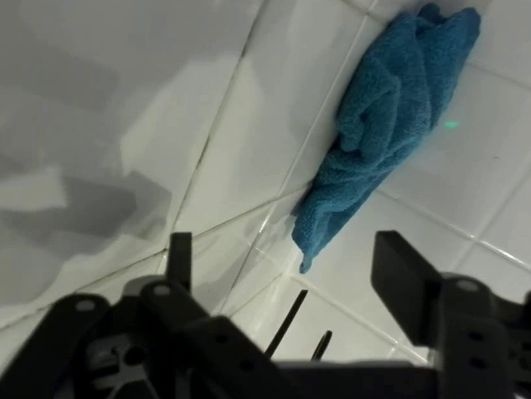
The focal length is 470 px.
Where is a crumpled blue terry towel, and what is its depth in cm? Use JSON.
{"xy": [385, 109], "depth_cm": 27.2}
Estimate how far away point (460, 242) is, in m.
0.357
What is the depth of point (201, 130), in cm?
15.9
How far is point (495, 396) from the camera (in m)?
0.076
